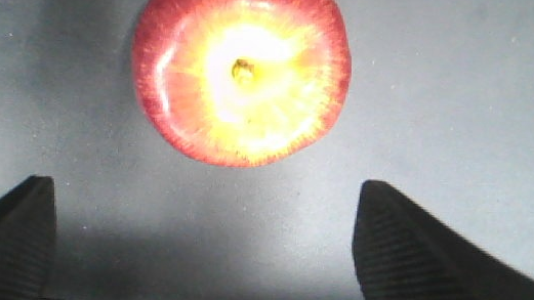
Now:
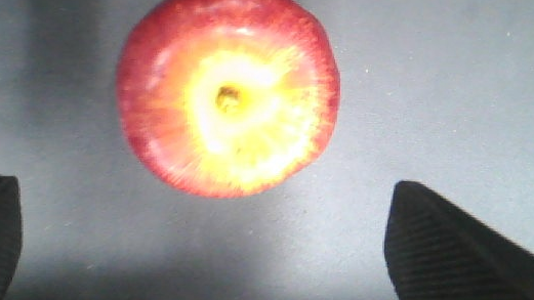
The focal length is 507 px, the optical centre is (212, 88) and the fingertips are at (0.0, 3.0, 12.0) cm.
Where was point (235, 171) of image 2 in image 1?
[243, 141]
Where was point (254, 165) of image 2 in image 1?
[263, 136]
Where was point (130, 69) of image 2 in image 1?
[151, 32]
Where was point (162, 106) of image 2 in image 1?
[179, 71]
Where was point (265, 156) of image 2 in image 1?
[274, 128]
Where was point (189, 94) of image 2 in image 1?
[207, 61]
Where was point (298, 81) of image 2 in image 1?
[313, 59]
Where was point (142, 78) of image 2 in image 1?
[163, 41]
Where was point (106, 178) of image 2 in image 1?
[108, 142]
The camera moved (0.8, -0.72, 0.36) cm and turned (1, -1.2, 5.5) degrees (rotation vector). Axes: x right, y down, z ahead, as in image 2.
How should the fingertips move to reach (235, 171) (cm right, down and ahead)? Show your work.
Match in image 1: (243, 141)
Lens distortion: small
With the camera's turn undone = (243, 141) rotated by (-1, 1.2, -5.5) degrees = (259, 146)
Parallax in y = 146 - 171 = -25 px
Pixels from centre = 146 - 88 = 58 px
Depth = (focal length * move down - pixels from centre * move ahead) / parallax = (507 * (-0.72) - 58 * 0.36) / (-25) = (-365.04 - 20.88) / (-25) = -385.92 / (-25) = 15.4 cm
Right of the camera = (x - centre x) * depth / focal length = (235 - 212) * 15.4 / 507 = 0.7 cm
Down from the camera = (y - centre y) * depth / focal length = (171 - 88) * 15.4 / 507 = 2.5 cm
Offset = (right, down, depth) - fingertips = (0.7, 2.5, 15.4) - (0.0, 3.0, 12.0) = (0.7, -0.5, 3.4) cm
Would the fingertips close on that exact spot? no
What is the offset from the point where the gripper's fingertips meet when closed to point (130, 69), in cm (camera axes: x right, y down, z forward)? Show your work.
Match in image 1: (151, 32)
Lens distortion: small
With the camera's turn undone = (151, 32) rotated by (-1, 1.2, -5.5) degrees = (157, 47)
Parallax in x = 157 - 130 = 27 px
Pixels from centre = 157 - 212 = -55 px
Depth = (focal length * move right - pixels from centre * move ahead) / parallax = (507 * 0.8 - (-55) * 0.36) / 27 = (405.6 - (-19.8)) / 27 = 425.4 / 27 = 15.8 cm
Right of the camera = (x - centre x) * depth / focal length = (130 - 212) * 15.8 / 507 = -2.6 cm
Down from the camera = (y - centre y) * depth / focal length = (69 - 88) * 15.8 / 507 = -0.6 cm
Offset = (right, down, depth) - fingertips = (-2.6, -0.6, 15.8) - (0.0, 3.0, 12.0) = (-2.6, -3.6, 3.8) cm
Would the fingertips close on that exact spot? no
